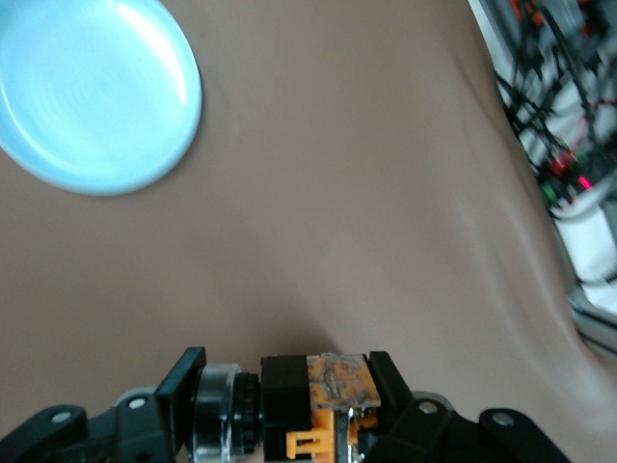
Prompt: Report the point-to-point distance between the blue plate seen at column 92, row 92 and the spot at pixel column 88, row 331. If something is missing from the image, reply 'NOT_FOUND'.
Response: 232 millimeters

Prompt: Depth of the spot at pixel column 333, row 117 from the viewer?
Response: 385 millimeters

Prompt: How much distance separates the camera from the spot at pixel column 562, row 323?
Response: 484 millimeters

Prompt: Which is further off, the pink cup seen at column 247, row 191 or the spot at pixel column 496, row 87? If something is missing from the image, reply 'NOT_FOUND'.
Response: NOT_FOUND

